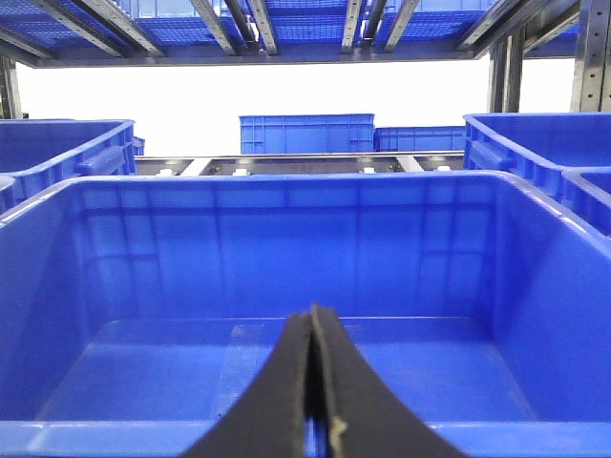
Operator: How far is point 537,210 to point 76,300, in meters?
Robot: 0.420 meters
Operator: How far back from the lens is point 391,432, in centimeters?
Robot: 6.6 centimeters
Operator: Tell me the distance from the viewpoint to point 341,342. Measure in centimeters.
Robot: 9.6 centimeters
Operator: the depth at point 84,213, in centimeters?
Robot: 46.2 centimeters
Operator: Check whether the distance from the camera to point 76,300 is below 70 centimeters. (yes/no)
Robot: yes
